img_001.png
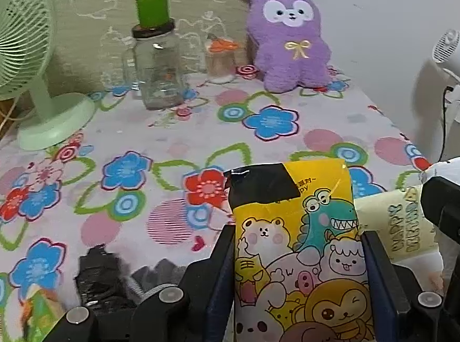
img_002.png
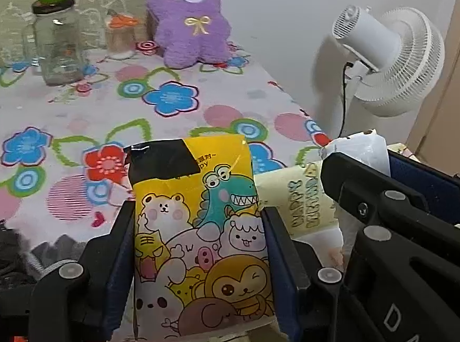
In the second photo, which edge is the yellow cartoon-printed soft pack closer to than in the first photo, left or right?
left
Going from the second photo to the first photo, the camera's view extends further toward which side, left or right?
left
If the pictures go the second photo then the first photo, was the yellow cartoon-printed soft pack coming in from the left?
yes
